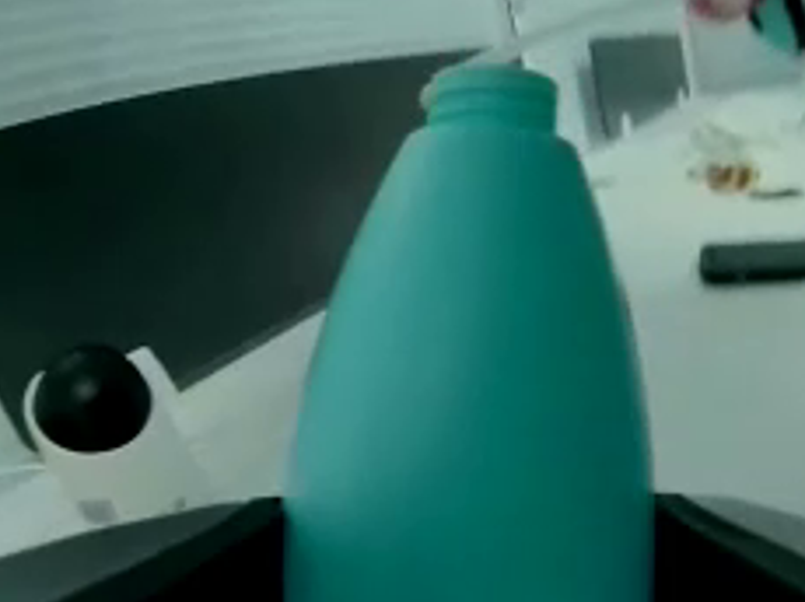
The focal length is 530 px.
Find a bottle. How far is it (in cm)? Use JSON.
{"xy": [470, 435], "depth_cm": 7.1}
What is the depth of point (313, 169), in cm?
53.1
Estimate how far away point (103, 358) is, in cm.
24.8
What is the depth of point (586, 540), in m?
0.072
